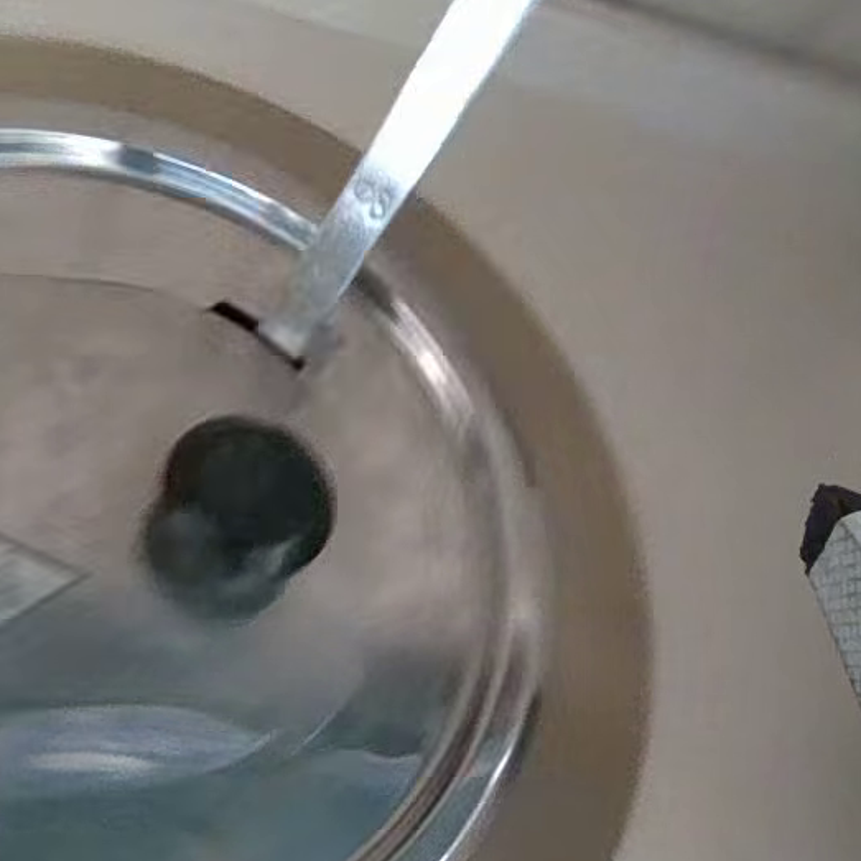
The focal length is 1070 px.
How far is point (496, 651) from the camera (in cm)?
28.2
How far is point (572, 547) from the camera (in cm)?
30.3
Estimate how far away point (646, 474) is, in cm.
32.2
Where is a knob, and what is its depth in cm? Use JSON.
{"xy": [242, 512], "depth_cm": 25.6}
